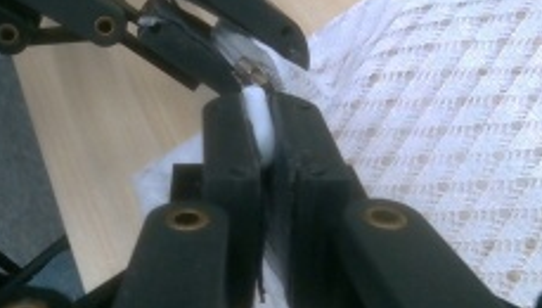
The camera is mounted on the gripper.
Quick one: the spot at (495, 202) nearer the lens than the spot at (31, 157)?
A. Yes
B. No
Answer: A
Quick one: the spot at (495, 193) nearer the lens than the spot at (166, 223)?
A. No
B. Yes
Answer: A
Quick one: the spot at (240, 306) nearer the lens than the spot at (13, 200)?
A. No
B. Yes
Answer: B
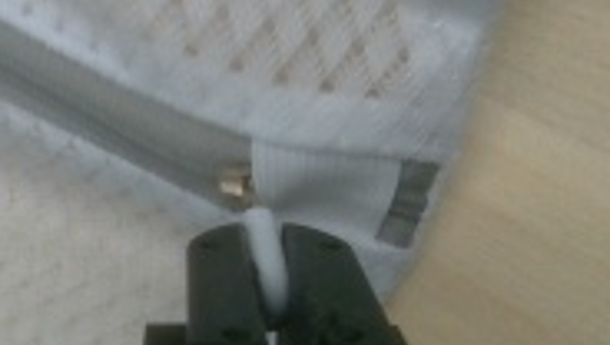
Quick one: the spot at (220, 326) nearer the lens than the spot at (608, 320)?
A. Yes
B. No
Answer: A
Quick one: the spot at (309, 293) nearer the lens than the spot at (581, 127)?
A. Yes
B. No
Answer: A
